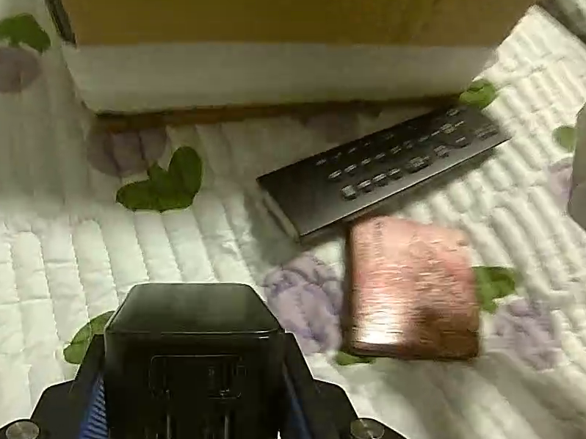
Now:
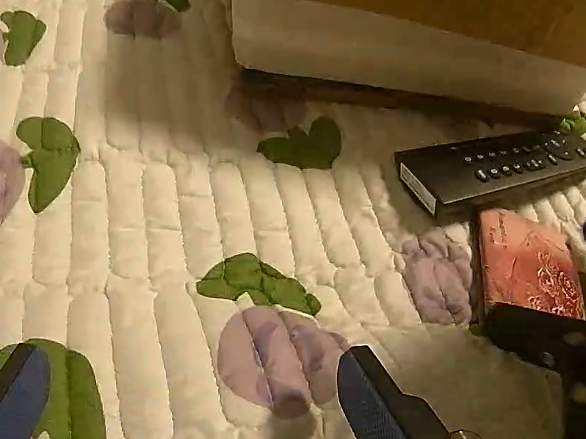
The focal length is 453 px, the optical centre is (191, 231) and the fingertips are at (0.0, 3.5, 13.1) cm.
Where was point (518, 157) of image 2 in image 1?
[397, 159]
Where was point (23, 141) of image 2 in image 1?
out of view
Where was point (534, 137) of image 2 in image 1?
[424, 125]
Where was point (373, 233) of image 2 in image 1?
[236, 269]
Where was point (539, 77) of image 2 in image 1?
[419, 66]
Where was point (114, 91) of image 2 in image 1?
out of view
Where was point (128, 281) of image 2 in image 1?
[7, 357]
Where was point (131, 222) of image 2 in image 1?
[4, 299]
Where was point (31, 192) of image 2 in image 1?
out of view
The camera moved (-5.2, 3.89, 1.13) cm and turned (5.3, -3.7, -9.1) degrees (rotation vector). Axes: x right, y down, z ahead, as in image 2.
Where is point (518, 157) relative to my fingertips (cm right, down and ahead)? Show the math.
Same point in image 1: (397, 159)
Lens distortion: too large to triangulate
Depth ≈ 18.9 cm
Right of the camera ≈ 17.1 cm
Down from the camera ≈ -3.9 cm
Offset = (right, down, depth) - fingertips = (17.1, -3.9, 18.9) - (0.0, 3.5, 13.1) = (17.1, -7.4, 5.8) cm
Between the fingers? no
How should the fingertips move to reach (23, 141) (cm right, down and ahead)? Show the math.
Same point in image 1: out of view, so can't triangulate
Depth ≈ 19.1 cm
Right of the camera ≈ -7.5 cm
Down from the camera ≈ -4.0 cm
Offset = (right, down, depth) - fingertips = (-7.5, -4.0, 19.1) - (0.0, 3.5, 13.1) = (-7.5, -7.5, 6.0) cm
Between the fingers? no
